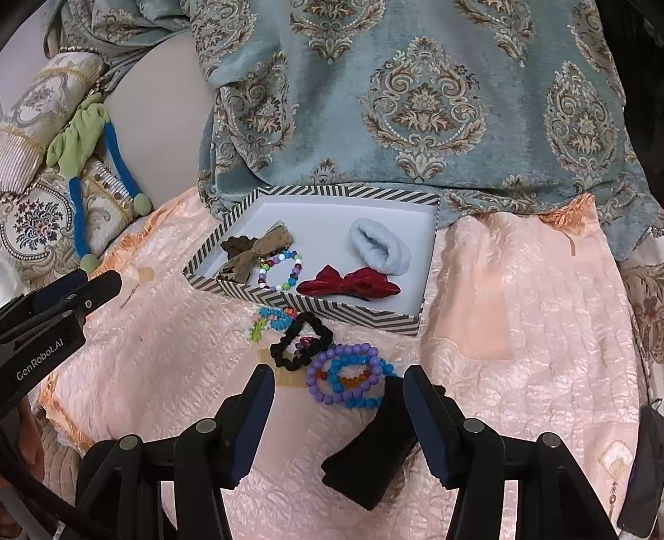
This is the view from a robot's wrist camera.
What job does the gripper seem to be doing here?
It seems to be sorting hair accessories and bracelets into a box.
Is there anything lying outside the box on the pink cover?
Yes, several items.
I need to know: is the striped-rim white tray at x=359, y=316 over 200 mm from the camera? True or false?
true
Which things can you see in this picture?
A striped box, hair ties, a red bow, beaded bracelets, a black cloth item, cushions, a teal patterned drape, a pink cover and a black gripper.
